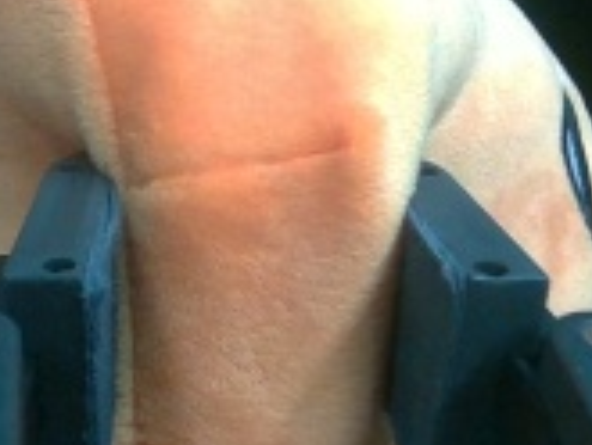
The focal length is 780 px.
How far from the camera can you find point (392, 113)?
3.60 inches

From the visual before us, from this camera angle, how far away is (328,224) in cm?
8.8

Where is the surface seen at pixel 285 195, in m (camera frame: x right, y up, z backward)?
(-0.001, 0.003, -0.087)

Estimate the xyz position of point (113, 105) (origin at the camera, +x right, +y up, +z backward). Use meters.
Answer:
(-0.021, 0.013, -0.087)

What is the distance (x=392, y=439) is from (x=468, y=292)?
0.089ft

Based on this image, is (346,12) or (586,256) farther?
(586,256)

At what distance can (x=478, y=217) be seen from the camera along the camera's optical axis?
0.091 m

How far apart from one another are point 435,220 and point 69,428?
0.045 meters

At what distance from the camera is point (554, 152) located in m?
0.144

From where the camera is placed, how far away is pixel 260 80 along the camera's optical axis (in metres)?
0.088

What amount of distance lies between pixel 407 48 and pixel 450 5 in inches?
0.76

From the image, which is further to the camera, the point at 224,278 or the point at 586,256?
the point at 586,256

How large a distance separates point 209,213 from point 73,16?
0.090 ft

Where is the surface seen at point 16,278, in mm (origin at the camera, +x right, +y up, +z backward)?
(-26, -5, -70)

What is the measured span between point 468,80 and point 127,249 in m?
0.062

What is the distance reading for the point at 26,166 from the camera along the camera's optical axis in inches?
3.75

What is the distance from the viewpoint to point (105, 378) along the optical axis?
7.9 cm

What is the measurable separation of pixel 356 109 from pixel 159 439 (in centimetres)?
4.3

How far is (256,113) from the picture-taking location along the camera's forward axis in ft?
0.288

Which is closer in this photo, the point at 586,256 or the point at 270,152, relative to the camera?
the point at 270,152

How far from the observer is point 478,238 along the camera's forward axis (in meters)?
0.086
